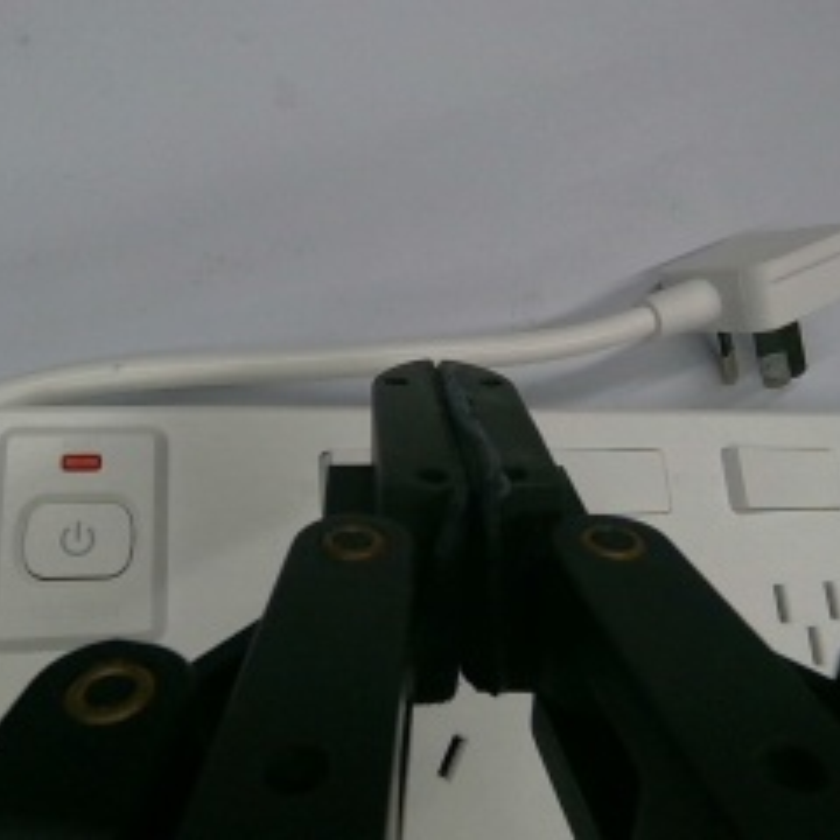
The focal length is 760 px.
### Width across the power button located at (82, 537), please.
I'd put it at 0.7 inches.

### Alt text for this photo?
A dark robotic gripper hovers over a white power strip, with a white cable and unplugged plug lying behind it.

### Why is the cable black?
It isn't black; it's white.

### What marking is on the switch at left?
A power symbol

